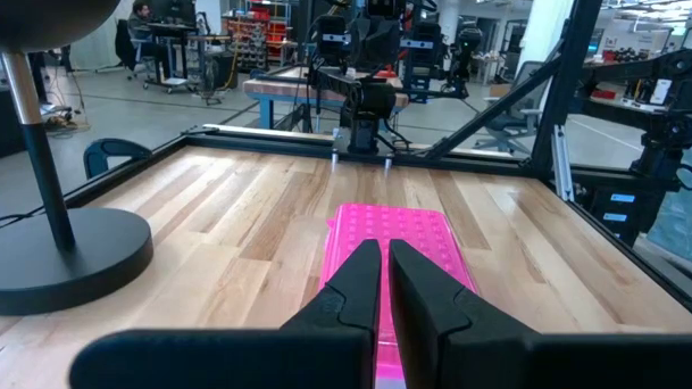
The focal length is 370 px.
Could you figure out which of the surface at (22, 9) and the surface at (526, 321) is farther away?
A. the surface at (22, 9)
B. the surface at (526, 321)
B
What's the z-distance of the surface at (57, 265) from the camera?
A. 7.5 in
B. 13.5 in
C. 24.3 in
B
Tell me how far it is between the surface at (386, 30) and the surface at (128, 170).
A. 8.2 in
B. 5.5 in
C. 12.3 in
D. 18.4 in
D
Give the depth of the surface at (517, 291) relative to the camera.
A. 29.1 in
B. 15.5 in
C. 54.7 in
B
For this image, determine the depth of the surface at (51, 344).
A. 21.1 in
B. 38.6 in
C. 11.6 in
C
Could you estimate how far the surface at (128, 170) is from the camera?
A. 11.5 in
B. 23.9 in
B
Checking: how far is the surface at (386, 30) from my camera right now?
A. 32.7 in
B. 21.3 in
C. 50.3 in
B
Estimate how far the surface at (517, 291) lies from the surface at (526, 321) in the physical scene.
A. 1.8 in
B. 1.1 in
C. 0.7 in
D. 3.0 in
A
